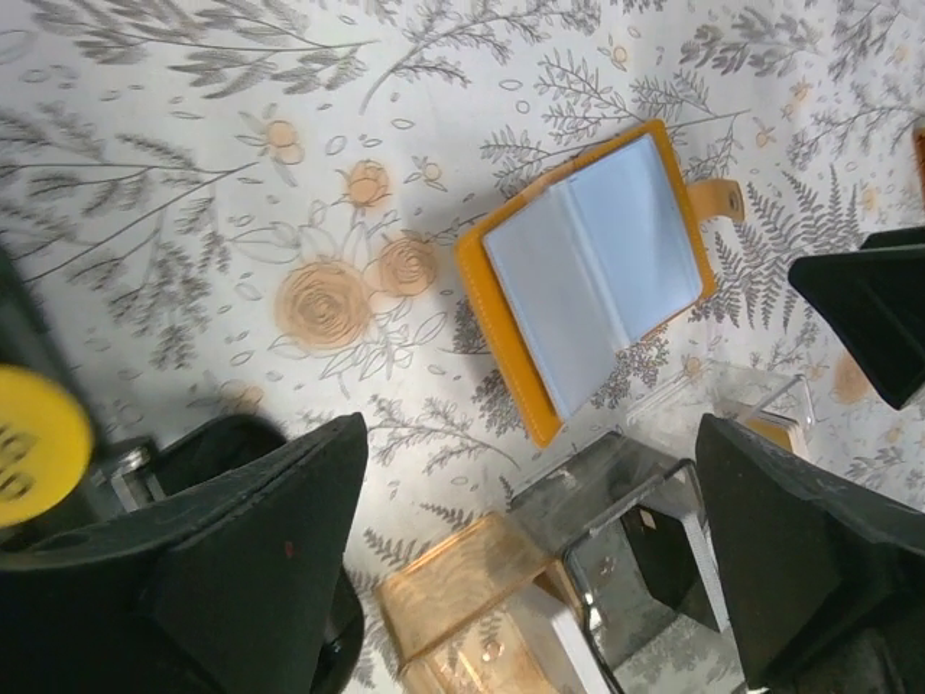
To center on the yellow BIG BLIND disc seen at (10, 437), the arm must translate left.
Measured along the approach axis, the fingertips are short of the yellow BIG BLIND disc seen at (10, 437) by 13 millimeters.
